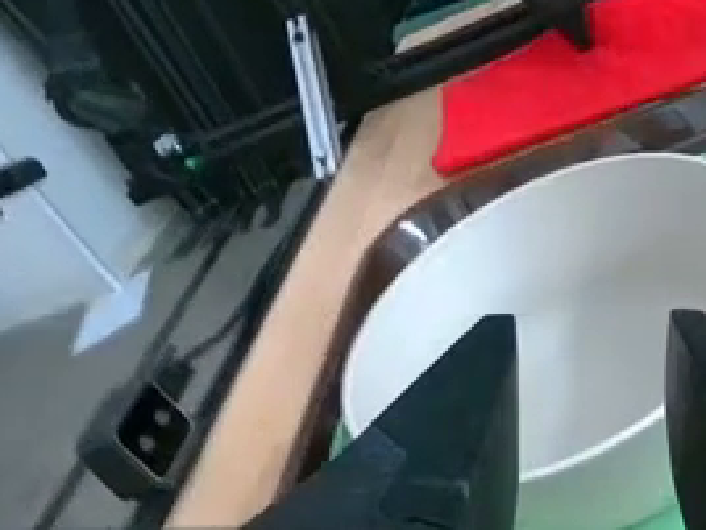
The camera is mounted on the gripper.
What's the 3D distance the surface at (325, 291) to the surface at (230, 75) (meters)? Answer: About 2.75 meters
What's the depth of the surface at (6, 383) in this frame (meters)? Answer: About 3.39 meters
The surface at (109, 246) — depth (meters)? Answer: About 3.56 meters
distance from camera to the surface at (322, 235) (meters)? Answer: About 0.65 meters
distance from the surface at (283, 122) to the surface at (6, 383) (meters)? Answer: About 2.82 meters
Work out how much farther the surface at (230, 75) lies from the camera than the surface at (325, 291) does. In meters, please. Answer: About 2.62 meters
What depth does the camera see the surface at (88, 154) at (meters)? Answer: About 3.56 meters
